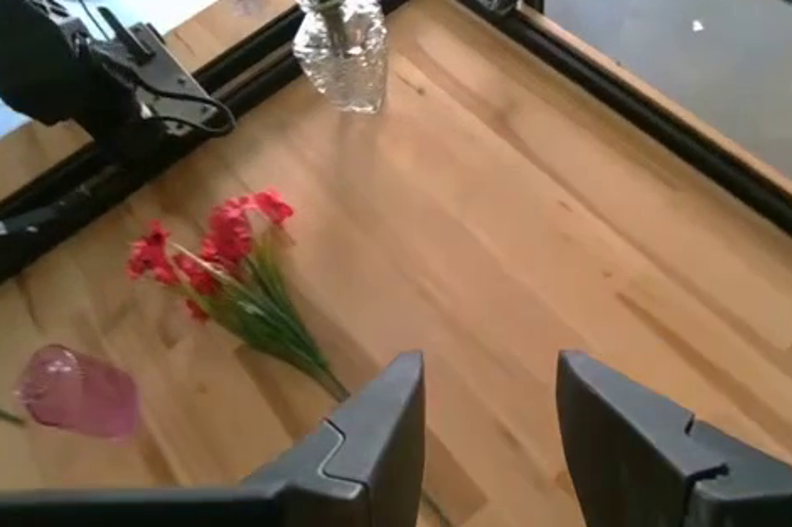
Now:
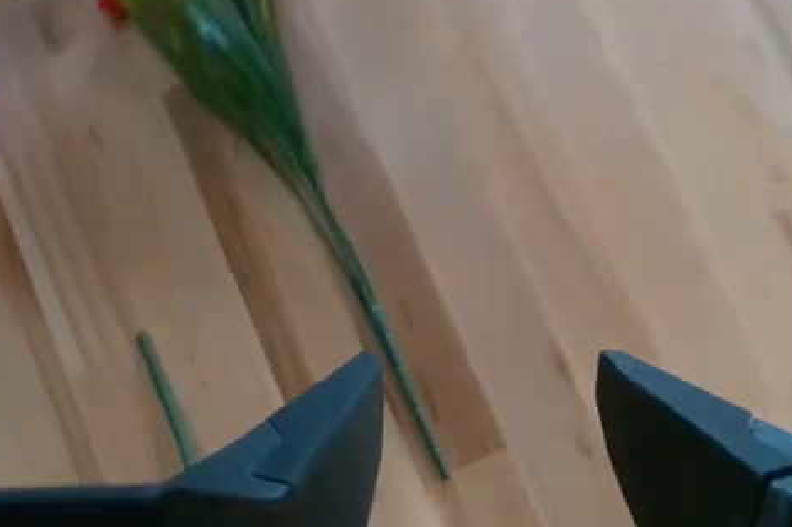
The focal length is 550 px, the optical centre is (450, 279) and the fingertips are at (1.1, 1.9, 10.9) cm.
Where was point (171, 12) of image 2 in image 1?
[229, 307]
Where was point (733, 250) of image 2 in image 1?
[594, 325]
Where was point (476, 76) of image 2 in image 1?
[403, 279]
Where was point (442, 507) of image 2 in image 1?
out of view
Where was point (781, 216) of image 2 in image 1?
[617, 295]
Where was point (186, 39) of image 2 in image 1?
[240, 318]
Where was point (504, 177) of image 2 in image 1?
[437, 331]
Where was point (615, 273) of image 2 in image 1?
[523, 364]
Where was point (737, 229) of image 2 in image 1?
[592, 312]
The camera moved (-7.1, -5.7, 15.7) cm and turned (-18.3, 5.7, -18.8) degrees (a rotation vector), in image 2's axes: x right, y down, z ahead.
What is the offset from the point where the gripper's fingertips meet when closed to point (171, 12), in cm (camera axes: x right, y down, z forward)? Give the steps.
In image 1: (229, 307)
Lens distortion: small, but the shift is too small to rely on once the turn is undone
Depth by eye ≈ 25.6 cm
Right of the camera ≈ -13.2 cm
Down from the camera ≈ -12.6 cm
From the fingertips = (right, down, depth) - fingertips = (-13.2, -12.6, 25.6) - (1.1, 1.9, 10.9) = (-14.3, -14.5, 14.7) cm
Is that point where the fingertips would close? no
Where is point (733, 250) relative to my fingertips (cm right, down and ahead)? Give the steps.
In image 1: (594, 325)
Lens distortion: small
Without the rotation = (594, 325) rotated by (18.3, -5.7, 18.8) degrees = (545, 186)
Parallax in x = 545 - 733 = -188 px
Pixels from centre = 545 - 450 = 95 px
Depth = (focal length · move right - pixels from centre · move ahead) / parallax = (550 · (-7.1) - 95 · 15.7) / (-188) = (-3905 - 1491.5) / (-188) = -5396.5 / (-188) = 28.7 cm
Right of the camera ≈ 14.9 cm
Down from the camera ≈ -1.6 cm
From the fingertips = (right, down, depth) - fingertips = (14.9, -1.6, 28.7) - (1.1, 1.9, 10.9) = (13.8, -3.5, 17.8) cm
Is that point where the fingertips would close? no
